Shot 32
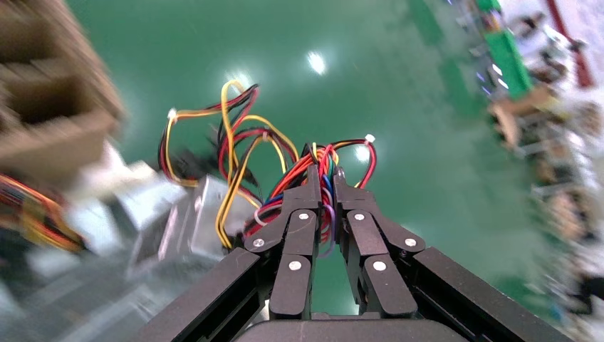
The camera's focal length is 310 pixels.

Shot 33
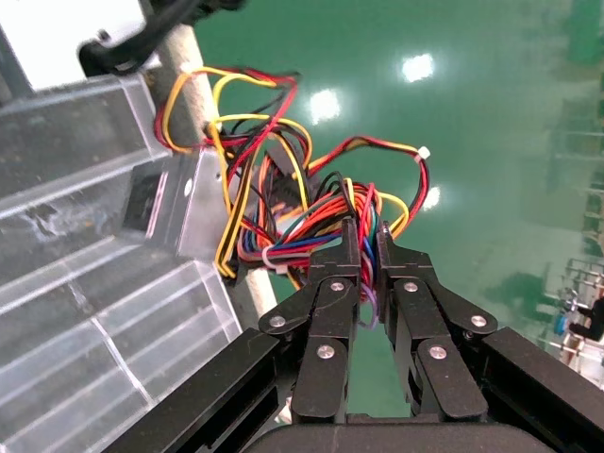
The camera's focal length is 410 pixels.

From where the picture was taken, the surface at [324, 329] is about 96 millimeters away.
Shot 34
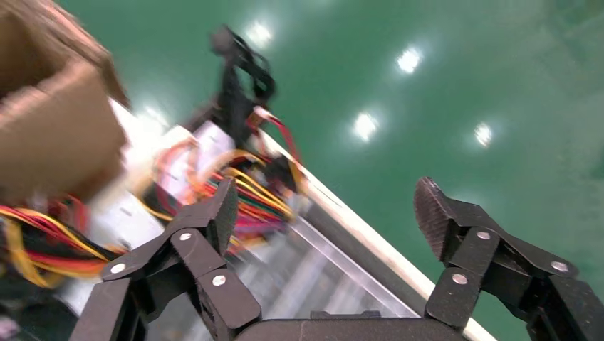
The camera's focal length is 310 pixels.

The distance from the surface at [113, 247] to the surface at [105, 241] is 8 millimeters.
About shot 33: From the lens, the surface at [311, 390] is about 78 millimeters away.
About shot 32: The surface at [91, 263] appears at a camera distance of 385 millimeters.
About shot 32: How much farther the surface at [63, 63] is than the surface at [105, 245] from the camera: 63 millimeters.
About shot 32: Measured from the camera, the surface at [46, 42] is 446 millimeters away.
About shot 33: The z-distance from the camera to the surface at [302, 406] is 75 millimeters.
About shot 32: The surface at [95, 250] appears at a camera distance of 375 millimeters.
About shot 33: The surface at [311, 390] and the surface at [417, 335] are 29 millimeters apart.
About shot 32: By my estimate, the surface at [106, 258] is 397 millimeters from the camera.
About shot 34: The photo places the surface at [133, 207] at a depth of 251 millimeters.
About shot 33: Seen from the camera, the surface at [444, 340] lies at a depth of 89 millimeters.
